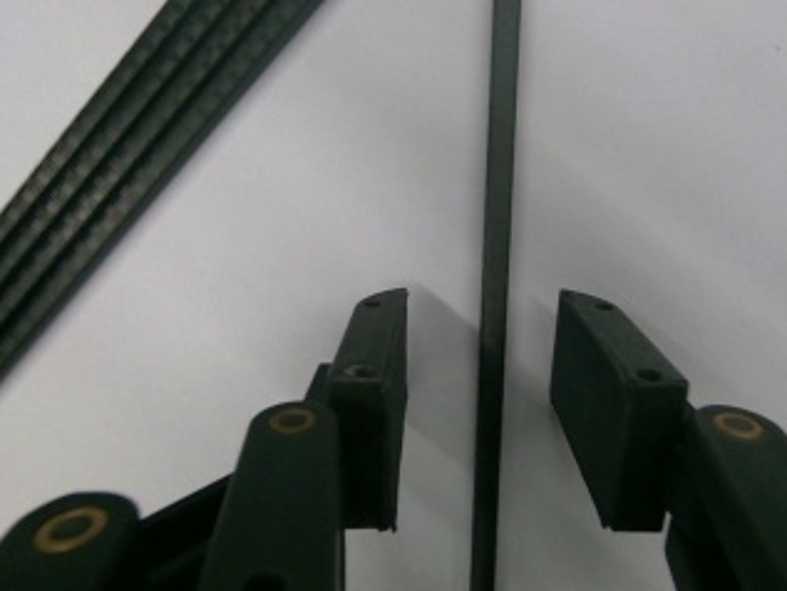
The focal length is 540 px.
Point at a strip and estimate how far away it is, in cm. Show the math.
Location: (214, 38)
Edge pixels: (34, 174), (114, 242)
Size in pixels = √((114 − 34)² + (242 − 174)²) = 105 px
Real size ≈ 2.2 cm
Depth = focal length × real size ÷ size in pixels = 540 × 2.2 ÷ 105 = 11.3 cm
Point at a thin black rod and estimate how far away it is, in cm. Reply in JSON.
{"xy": [497, 366], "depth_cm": 11.2}
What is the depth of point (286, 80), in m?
0.11
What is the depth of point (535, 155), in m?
0.11
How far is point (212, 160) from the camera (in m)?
0.11
